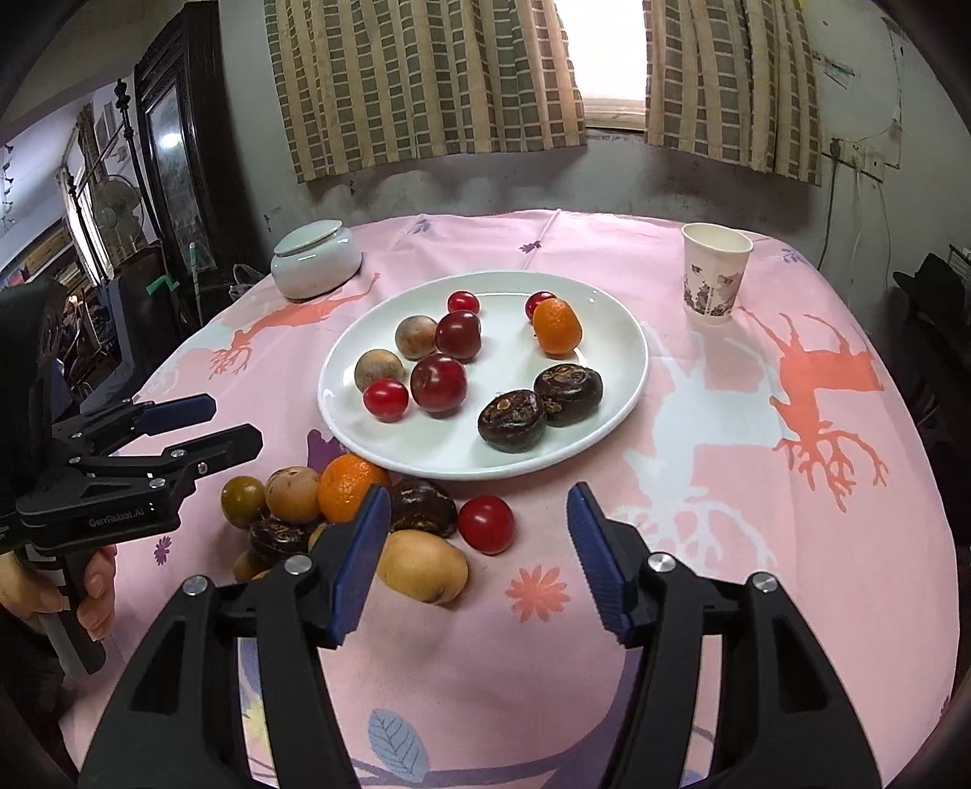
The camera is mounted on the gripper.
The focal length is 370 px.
- Reading the image from its top edge downward, does the paper cup come after the red tomato near (x=487, y=521)?
- No.
- A robot computes the horizontal offset from the red tomato near (x=487, y=521) to the paper cup in image pixels, with x increasing rightward. Is that offset positive or negative?
- Positive.
- If you crop this photo from the bottom edge upward, is the orange fruit near (x=349, y=477) the last of the two to be cut away, compared with the paper cup?
- No.
- Which way, right or left in the camera view, would the orange fruit near (x=349, y=477) need to slide to close the horizontal gap with the paper cup?
- Right.
